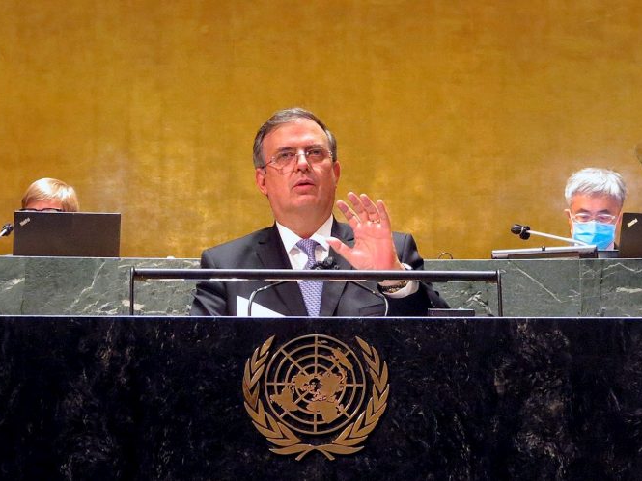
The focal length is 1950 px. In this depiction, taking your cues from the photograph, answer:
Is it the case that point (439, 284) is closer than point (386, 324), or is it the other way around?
point (386, 324)

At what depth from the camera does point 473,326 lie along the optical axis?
10.5ft

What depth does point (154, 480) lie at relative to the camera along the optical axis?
3119 millimetres

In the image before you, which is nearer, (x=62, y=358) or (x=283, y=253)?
(x=62, y=358)

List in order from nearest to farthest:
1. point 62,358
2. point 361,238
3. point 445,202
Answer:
point 62,358
point 361,238
point 445,202

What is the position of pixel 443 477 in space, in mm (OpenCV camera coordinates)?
(196, 381, 3131)

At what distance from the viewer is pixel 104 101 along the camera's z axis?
13836 mm

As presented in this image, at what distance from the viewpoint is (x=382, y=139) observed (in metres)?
14.0

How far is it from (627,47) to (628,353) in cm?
1117

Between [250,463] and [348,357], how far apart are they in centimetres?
24

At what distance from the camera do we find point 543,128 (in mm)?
13969

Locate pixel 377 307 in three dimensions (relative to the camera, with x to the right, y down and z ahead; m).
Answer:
(0.15, 0.18, 5.14)

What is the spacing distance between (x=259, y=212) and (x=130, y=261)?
6450 millimetres

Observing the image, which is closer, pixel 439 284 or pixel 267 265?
pixel 267 265

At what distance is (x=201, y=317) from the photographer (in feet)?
10.5

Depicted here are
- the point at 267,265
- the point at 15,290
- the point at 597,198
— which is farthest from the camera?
the point at 597,198

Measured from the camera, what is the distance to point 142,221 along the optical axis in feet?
45.2

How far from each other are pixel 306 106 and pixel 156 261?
608cm

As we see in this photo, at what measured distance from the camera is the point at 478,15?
14.1 m

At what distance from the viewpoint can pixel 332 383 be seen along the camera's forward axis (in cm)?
320

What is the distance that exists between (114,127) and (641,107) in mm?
3758

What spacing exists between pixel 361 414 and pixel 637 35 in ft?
37.0

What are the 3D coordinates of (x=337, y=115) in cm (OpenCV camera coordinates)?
(12, -90, 1399)
